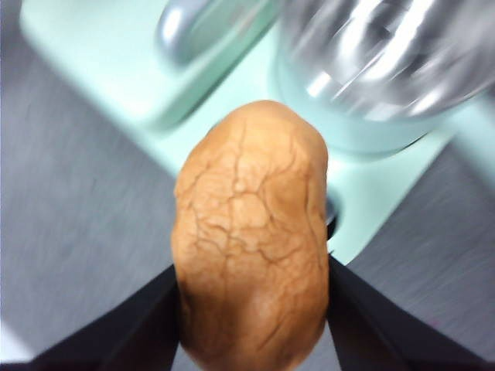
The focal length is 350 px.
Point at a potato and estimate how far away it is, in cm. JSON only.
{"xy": [251, 239], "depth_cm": 9.0}
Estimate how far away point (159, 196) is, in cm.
34.9
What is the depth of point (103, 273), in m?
0.333
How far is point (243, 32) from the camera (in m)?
0.292
